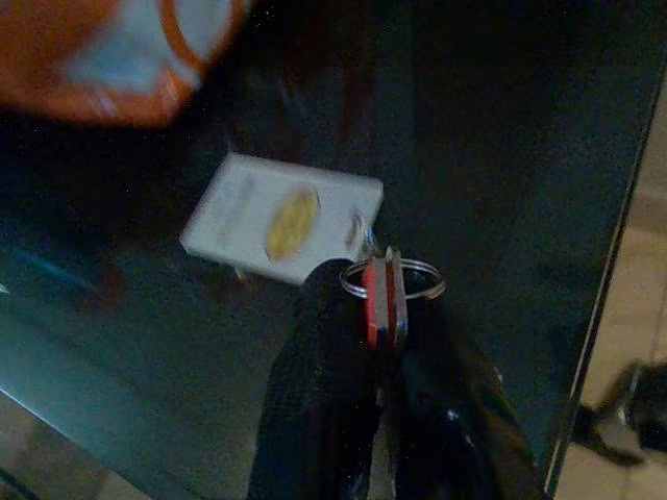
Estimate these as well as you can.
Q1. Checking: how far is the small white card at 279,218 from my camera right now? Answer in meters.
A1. 0.200 meters

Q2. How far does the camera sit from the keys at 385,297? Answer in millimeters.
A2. 69 millimeters

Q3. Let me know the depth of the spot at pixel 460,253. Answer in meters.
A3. 0.180 meters

